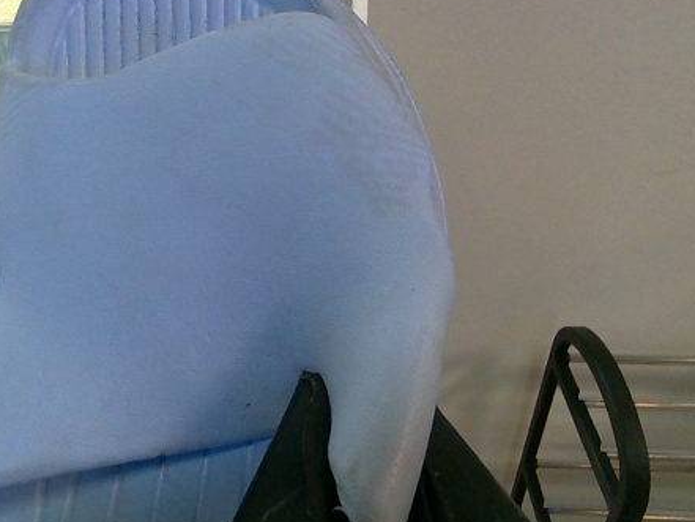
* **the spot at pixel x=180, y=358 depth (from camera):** 10 cm.
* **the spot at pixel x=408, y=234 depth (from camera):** 9 cm.
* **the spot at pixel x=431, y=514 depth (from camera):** 7 cm.
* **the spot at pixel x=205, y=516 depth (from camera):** 10 cm.
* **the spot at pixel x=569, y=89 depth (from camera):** 44 cm.
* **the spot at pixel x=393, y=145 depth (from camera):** 10 cm.
